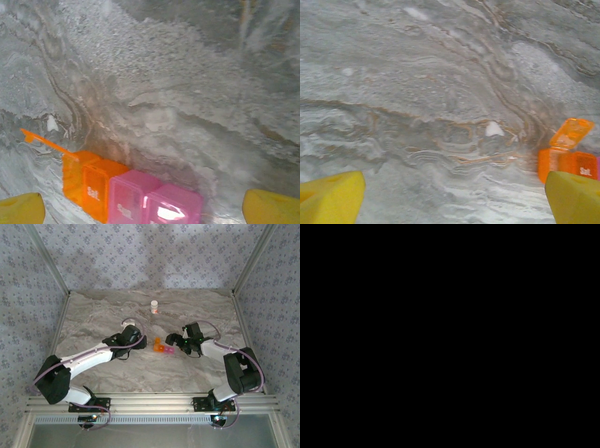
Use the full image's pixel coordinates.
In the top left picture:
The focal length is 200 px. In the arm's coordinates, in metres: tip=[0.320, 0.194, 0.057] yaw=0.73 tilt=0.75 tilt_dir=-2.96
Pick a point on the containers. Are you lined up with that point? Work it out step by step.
Containers: at (130, 199)
Where the gripper would land if lowered straight down: (184, 177)
Offset right in the picture ≈ -0.026 m
Offset up in the picture ≈ -0.013 m
Picture right, in the arm's axes = (cos(yaw), sin(yaw)) = (cos(0.73), sin(0.73)) = (0.745, 0.667)
Picture up, in the arm's axes = (-sin(yaw), cos(yaw)) = (-0.667, 0.745)
Move = offset right × picture right + offset up × picture up = -0.026 × (0.745, 0.667) + (-0.013) × (-0.667, 0.745) = (-0.011, -0.027) m
New position = tip + move = (0.320, 0.194) + (-0.011, -0.027) = (0.309, 0.167) m
Length of the move = √((-0.011)² + (-0.027)²) = 0.029 m
Lined up (within 0.02 m)? 0.029 ≥ 0.02, so no
